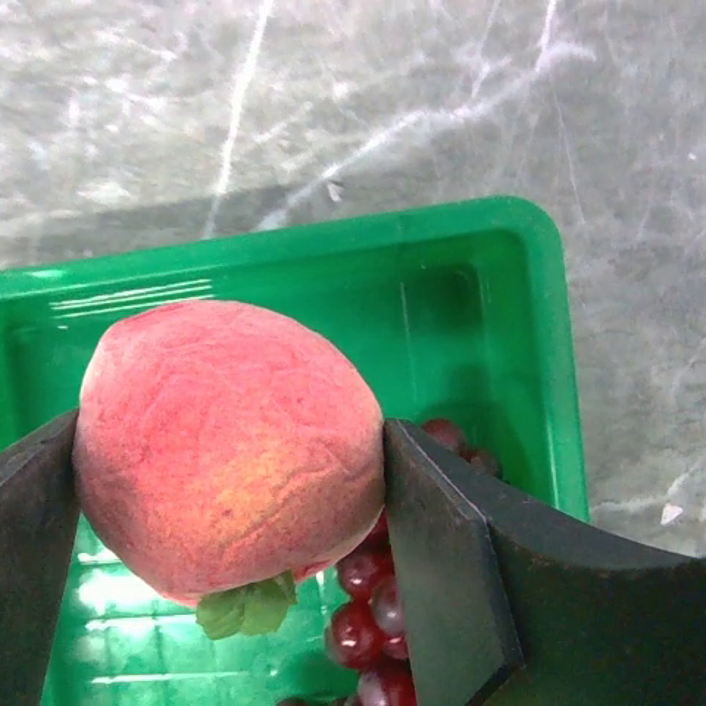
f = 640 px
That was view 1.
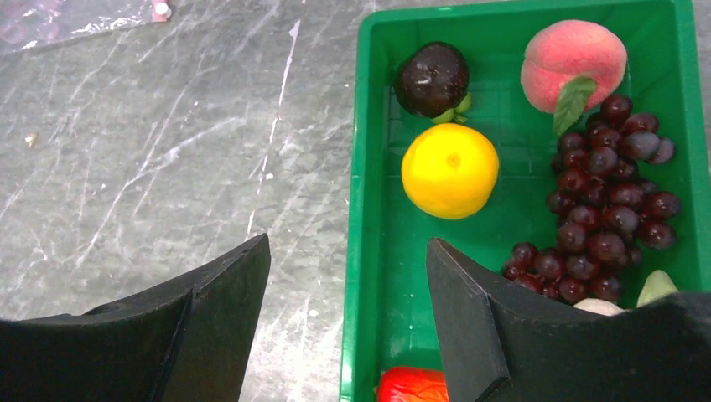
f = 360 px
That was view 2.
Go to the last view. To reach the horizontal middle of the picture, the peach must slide left.
